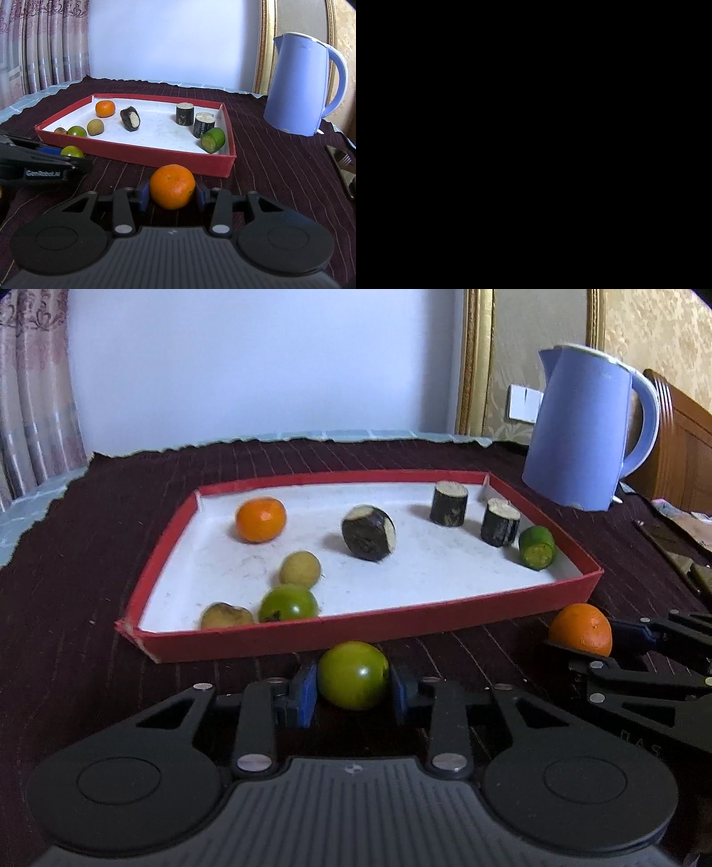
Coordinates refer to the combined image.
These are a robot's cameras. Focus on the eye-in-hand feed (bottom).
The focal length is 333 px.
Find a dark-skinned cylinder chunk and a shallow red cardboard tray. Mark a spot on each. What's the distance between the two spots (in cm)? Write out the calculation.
Dark-skinned cylinder chunk: at (368, 533), depth ≈ 23.9 cm
Shallow red cardboard tray: at (378, 620), depth ≈ 17.2 cm
Offset in the image plane ≈ 5.6 cm
Depth offset = 23.9 - 17.2 = 6.7 cm
Distance = √(offset in the image plane² + depth offset²) = √(5.6² + 6.7²) = 8.7 cm
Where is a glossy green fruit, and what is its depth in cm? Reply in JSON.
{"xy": [288, 603], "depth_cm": 17.5}
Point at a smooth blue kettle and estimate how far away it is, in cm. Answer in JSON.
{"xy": [583, 431], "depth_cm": 32.2}
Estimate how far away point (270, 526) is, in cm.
26.3
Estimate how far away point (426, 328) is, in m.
0.658
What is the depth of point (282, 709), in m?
0.099
